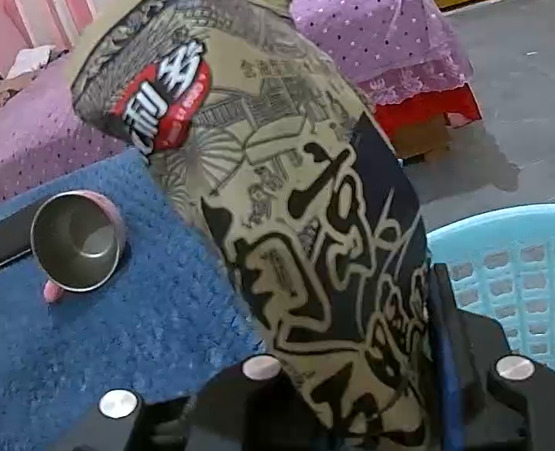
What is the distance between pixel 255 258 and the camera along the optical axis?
7.0cm

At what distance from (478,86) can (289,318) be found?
1.557 metres

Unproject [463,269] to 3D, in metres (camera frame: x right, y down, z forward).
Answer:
(0.111, 0.029, 0.274)

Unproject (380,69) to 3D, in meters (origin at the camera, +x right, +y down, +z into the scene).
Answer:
(0.219, -0.339, 0.980)

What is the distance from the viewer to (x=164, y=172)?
0.245ft

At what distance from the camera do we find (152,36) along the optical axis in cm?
7.7

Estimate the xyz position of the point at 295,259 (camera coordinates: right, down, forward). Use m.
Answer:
(0.003, 0.005, 0.070)

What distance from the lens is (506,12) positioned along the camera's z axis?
1.846 meters

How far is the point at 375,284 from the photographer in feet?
0.261

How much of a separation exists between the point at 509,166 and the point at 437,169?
187 millimetres

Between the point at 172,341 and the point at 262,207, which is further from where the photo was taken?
the point at 172,341

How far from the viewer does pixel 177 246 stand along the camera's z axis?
361 mm

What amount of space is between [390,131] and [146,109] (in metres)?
1.073

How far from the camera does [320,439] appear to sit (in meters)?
0.076

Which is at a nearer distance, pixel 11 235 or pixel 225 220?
pixel 225 220

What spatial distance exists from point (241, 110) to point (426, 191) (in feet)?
3.600

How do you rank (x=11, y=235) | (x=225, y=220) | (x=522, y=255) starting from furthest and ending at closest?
(x=11, y=235) > (x=522, y=255) > (x=225, y=220)

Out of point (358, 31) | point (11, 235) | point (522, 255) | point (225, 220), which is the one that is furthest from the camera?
point (358, 31)

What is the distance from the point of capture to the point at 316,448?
0.074 m

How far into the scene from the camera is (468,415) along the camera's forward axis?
0.070 m

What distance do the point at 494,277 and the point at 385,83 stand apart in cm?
81.1
